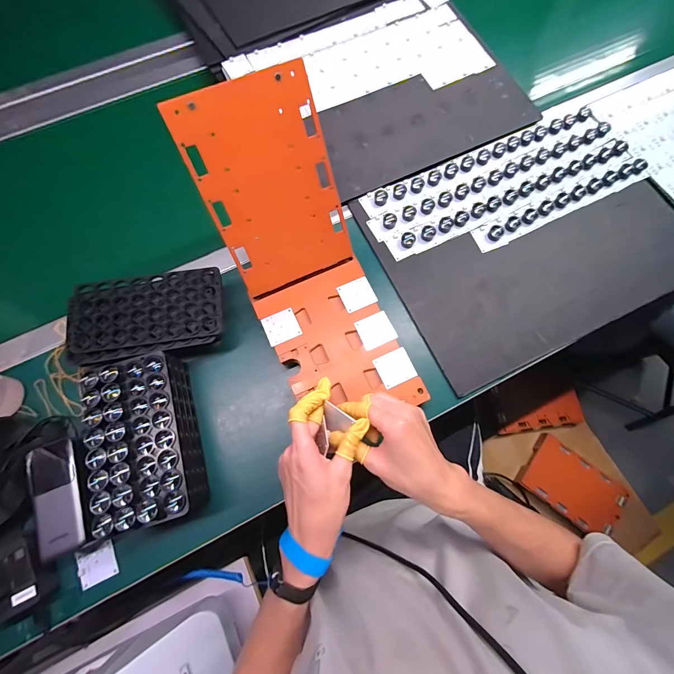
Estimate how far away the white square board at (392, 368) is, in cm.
46.0
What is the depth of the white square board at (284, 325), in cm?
47.6
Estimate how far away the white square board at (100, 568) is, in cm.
41.6
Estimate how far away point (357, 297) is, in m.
0.489
